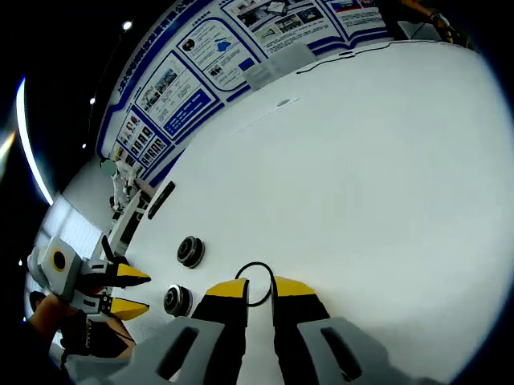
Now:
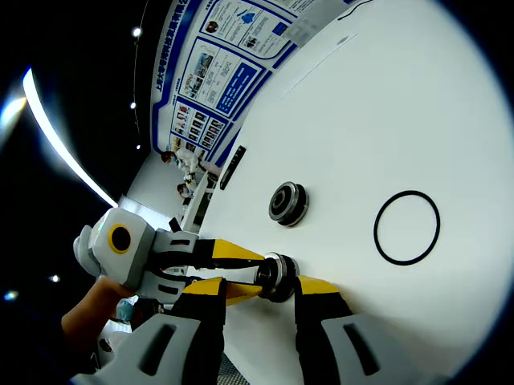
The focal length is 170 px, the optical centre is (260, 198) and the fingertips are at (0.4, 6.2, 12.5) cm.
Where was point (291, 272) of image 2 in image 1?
[186, 300]
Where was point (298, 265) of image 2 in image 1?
[192, 295]
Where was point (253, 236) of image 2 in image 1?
[165, 268]
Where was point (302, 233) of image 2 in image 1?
[197, 273]
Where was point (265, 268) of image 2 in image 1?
[169, 294]
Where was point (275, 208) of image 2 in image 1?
[180, 254]
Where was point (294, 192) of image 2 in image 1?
[193, 244]
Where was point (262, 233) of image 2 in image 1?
[172, 267]
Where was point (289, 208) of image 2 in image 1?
[189, 255]
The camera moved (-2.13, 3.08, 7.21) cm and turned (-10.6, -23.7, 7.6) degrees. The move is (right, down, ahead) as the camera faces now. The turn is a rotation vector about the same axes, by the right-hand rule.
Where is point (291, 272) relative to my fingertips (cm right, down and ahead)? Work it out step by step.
Same point in image 1: (186, 300)
Lens distortion: too large to triangulate
Depth ≈ 12.4 cm
Right of the camera ≈ 2.4 cm
Down from the camera ≈ 5.9 cm
Offset = (right, down, depth) - fingertips = (2.4, 5.9, 12.4) - (0.4, 6.2, 12.5) = (2.0, -0.3, -0.1) cm
Between the fingers? maybe
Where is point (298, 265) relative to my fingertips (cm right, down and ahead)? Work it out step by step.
Same point in image 1: (192, 295)
Lens distortion: too large to triangulate
Depth ≈ 13.3 cm
Right of the camera ≈ 3.2 cm
Down from the camera ≈ 5.6 cm
Offset = (right, down, depth) - fingertips = (3.2, 5.6, 13.3) - (0.4, 6.2, 12.5) = (2.8, -0.6, 0.8) cm
Between the fingers? maybe
